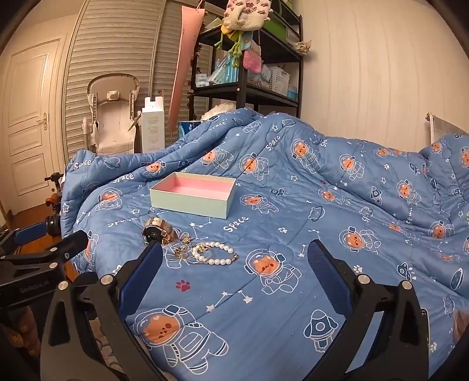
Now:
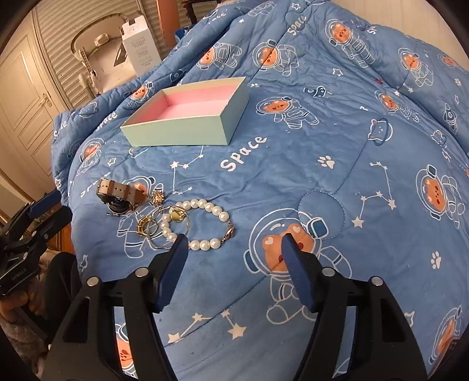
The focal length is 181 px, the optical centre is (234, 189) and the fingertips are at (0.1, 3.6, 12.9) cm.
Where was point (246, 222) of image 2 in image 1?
[243, 253]
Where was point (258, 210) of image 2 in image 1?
[248, 249]
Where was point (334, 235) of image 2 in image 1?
[288, 260]
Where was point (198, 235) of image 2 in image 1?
[217, 258]
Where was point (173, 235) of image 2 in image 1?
[202, 257]
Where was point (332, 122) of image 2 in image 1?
[287, 211]
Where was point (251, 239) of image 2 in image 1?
[246, 260]
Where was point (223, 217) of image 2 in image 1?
[230, 251]
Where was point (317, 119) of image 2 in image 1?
[277, 209]
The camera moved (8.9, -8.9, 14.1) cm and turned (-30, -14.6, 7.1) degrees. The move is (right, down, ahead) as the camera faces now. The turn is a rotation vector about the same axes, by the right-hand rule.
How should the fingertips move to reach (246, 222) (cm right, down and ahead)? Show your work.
Match in image 1: (243, 253)
Lens distortion: too large to triangulate
Depth ≈ 16.8 cm
Right of the camera = (x - centre x) × depth / focal length = (246 - 234) × 16.8 / 181 = 1.1 cm
Down from the camera = (y - centre y) × depth / focal length = (222 - 189) × 16.8 / 181 = 3.1 cm
Offset = (right, down, depth) - fingertips = (1.1, 3.1, 16.8) - (0.1, 3.6, 12.9) = (1.0, -0.5, 3.9) cm
Between the fingers? no
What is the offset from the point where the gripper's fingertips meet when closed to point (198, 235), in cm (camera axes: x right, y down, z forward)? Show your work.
Match in image 1: (217, 258)
Lens distortion: too large to triangulate
Depth ≈ 16.7 cm
Right of the camera ≈ -3.4 cm
Down from the camera ≈ 4.5 cm
Offset = (right, down, depth) - fingertips = (-3.4, 4.5, 16.7) - (0.1, 3.6, 12.9) = (-3.5, 0.9, 3.8) cm
Between the fingers? no
